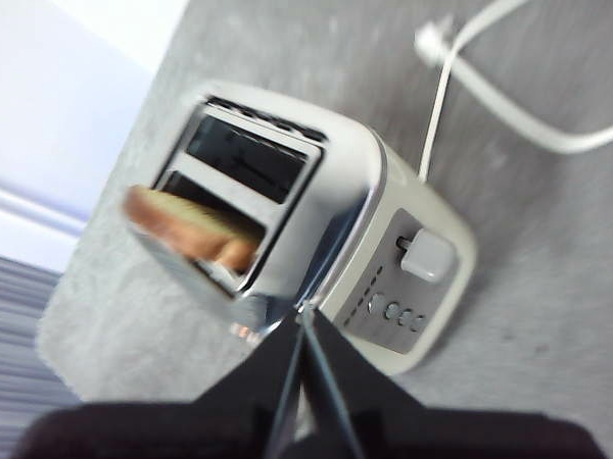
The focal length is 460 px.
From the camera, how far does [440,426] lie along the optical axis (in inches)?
2.21

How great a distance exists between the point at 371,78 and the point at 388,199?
323 mm

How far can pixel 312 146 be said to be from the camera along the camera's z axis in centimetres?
28.8

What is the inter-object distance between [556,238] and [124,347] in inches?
22.28

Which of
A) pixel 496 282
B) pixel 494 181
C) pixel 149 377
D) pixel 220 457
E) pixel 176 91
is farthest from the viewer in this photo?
pixel 176 91

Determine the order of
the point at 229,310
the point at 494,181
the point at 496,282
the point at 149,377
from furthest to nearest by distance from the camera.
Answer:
the point at 149,377, the point at 494,181, the point at 496,282, the point at 229,310

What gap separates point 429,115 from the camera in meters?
0.471

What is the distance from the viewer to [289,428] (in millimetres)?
99

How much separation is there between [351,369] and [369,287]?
0.611 feet

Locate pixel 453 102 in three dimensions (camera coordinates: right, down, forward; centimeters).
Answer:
(14.6, -12.7, 45.8)

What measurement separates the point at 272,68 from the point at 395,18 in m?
0.198

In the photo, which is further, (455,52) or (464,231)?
(455,52)

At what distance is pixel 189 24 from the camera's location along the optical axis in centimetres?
88.9

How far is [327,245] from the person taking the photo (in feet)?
0.858

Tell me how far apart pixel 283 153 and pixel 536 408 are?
0.829 ft

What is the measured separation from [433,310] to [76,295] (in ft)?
2.202

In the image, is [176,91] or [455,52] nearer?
[455,52]

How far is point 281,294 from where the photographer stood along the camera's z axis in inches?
10.74

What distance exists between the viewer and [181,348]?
58.3cm

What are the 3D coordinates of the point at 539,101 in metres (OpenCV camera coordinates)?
(0.205, -0.113, 0.403)

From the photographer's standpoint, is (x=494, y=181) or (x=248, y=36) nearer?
(x=494, y=181)

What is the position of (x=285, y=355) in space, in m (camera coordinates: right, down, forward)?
(-0.004, 0.027, 0.098)

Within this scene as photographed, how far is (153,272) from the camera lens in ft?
2.224
